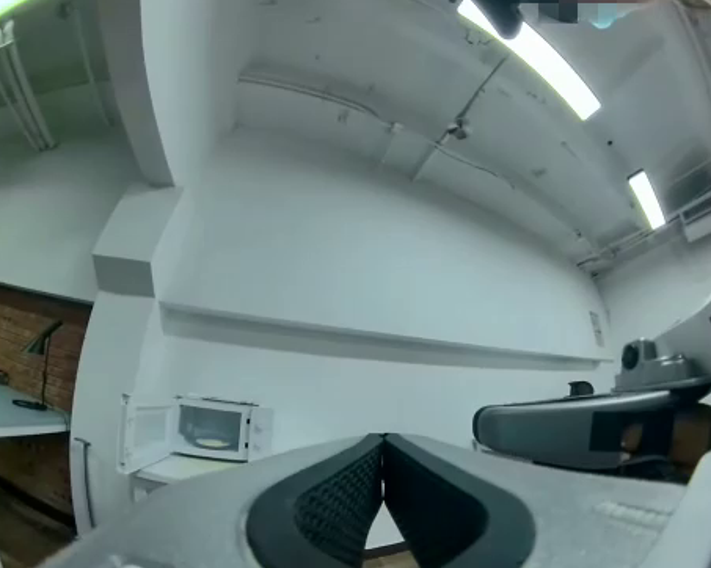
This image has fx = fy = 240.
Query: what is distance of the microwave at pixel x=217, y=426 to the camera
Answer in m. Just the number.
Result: 0.95
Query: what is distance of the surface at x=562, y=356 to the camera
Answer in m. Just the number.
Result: 2.03
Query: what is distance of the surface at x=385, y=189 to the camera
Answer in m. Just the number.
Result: 2.07
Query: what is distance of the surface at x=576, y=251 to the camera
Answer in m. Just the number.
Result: 2.81
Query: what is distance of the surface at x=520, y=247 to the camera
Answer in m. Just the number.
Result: 2.48
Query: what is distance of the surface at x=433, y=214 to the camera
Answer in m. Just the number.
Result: 2.14
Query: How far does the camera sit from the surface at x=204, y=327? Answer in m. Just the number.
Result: 1.32
